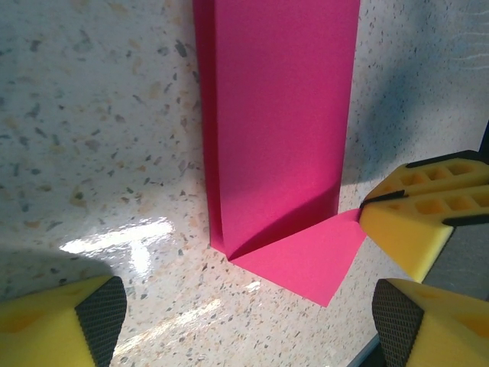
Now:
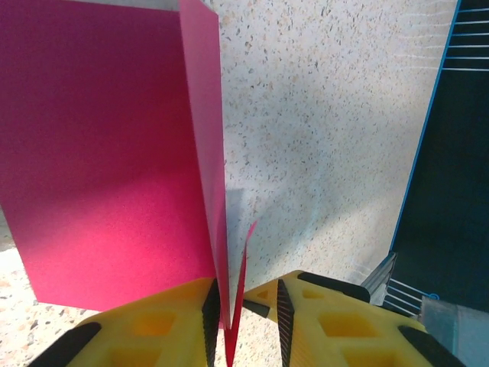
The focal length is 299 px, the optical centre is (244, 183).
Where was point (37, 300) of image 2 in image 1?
[210, 244]
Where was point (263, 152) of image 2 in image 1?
[369, 132]
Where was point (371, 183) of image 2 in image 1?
hidden
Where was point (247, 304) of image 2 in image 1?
moved
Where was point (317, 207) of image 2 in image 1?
hidden
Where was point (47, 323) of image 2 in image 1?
[212, 267]
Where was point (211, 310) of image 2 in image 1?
on the gripper
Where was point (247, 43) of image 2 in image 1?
[370, 24]
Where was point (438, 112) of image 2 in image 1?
out of view
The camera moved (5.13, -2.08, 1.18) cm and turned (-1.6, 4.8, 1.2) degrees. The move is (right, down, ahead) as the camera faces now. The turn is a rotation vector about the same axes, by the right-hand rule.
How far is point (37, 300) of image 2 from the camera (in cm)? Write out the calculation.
In image 1: (210, 244)
Lens distortion: small
Without the rotation = (210, 244) rotated by (1.6, -4.8, -1.2) degrees = (186, 237)
Shift in x = 186 - 37 = 149 px
Pixels from centre = 186 - 244 = -58 px
Depth = (focal length * move right - pixels from centre * move ahead) / shift = (299 * 5.13 - (-58) * 1.18) / 149 = (1533.87 - (-68.44)) / 149 = 1602.31 / 149 = 10.8 cm
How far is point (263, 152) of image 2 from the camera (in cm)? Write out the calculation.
In image 1: (369, 132)
Lens distortion: small
Without the rotation = (369, 132) rotated by (1.6, -4.8, -1.2) degrees = (340, 123)
Shift in x = 340 - 263 = 77 px
Pixels from centre = 340 - 244 = 96 px
Depth = (focal length * move right - pixels from centre * move ahead) / shift = (299 * 5.13 - 96 * 1.18) / 77 = (1533.87 - 113.28) / 77 = 1420.59 / 77 = 18.4 cm
